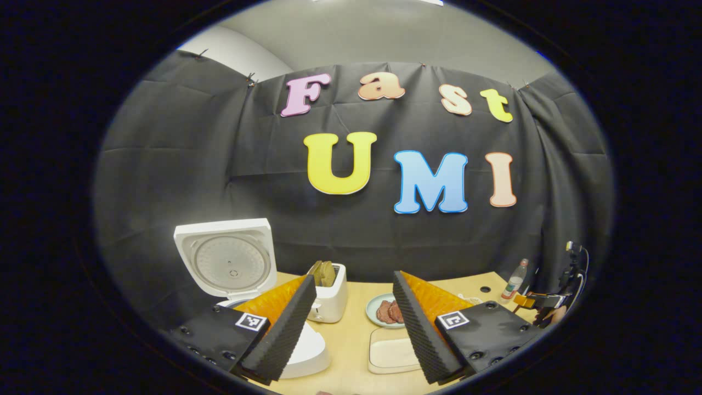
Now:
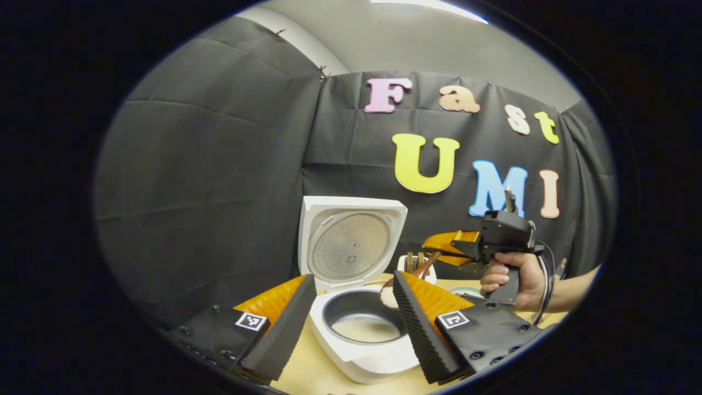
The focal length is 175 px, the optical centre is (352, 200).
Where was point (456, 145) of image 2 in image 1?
[373, 138]
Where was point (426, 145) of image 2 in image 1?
[340, 142]
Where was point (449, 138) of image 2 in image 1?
[365, 131]
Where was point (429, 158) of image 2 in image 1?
[344, 157]
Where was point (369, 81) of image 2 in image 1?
[289, 83]
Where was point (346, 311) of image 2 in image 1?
hidden
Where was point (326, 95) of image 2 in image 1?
[249, 104]
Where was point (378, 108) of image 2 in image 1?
[294, 111]
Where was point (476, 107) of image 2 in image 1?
[400, 92]
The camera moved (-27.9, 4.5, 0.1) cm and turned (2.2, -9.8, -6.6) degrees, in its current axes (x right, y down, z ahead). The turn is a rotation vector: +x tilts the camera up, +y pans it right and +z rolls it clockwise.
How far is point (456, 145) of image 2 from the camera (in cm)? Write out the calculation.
In image 1: (373, 138)
Lens distortion: too large to triangulate
Depth ≈ 77.4 cm
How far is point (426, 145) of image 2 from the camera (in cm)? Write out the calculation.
In image 1: (340, 142)
Lens distortion: too large to triangulate
Depth ≈ 83.9 cm
